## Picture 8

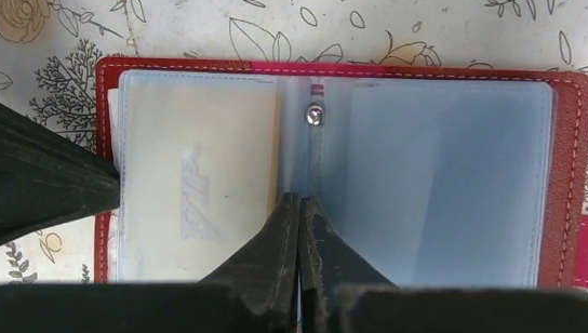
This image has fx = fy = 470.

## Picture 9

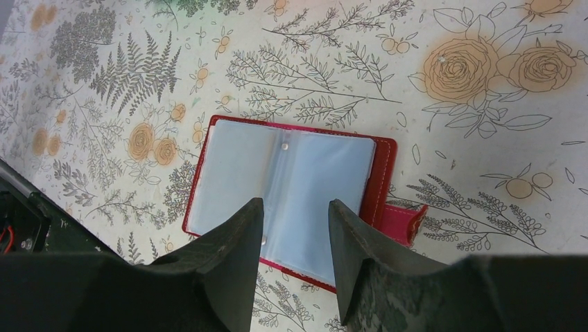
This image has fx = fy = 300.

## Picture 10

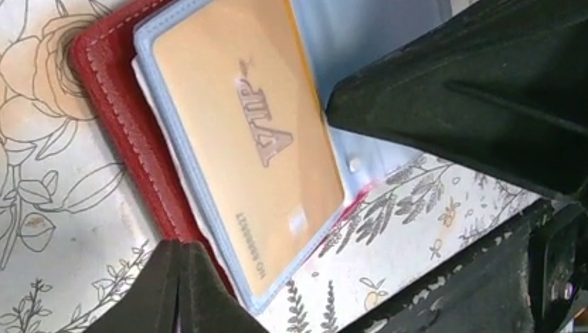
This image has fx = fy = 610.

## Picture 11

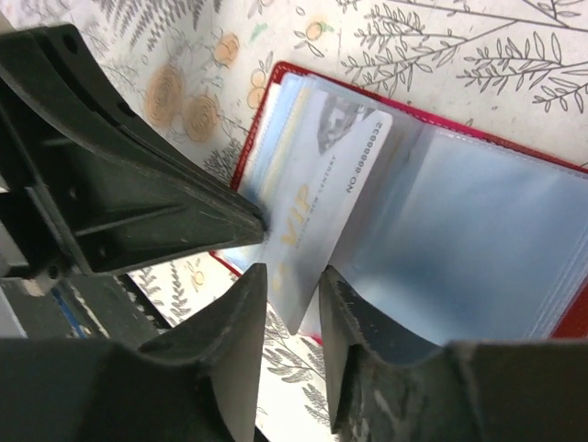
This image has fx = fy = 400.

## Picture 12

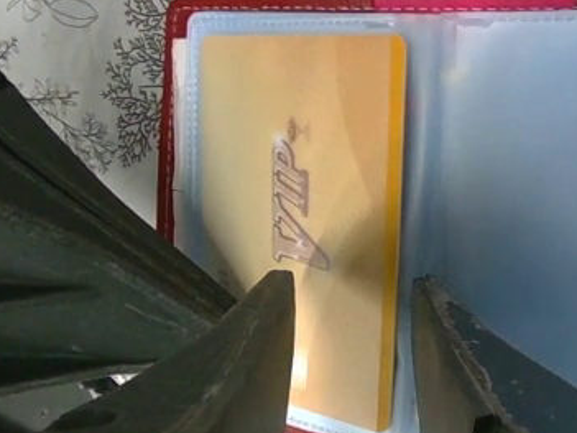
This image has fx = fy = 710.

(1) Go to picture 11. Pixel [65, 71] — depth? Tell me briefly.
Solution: Pixel [65, 71] sits about 6.2 inches away.
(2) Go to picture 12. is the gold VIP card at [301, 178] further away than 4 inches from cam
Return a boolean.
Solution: true
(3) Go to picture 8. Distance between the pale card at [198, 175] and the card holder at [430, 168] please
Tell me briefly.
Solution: The distance is about 3.0 inches.
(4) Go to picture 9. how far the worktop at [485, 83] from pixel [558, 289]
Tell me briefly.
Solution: approx 6.9 inches
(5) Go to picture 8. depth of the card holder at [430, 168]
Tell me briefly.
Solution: Close to 5.5 inches.
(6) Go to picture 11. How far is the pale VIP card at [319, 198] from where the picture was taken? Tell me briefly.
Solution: Depth: 6.3 inches.
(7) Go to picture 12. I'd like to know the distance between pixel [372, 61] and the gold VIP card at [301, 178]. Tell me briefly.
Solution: Just about 1.2 inches.
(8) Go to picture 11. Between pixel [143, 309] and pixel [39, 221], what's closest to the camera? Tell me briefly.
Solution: Looks like pixel [39, 221].
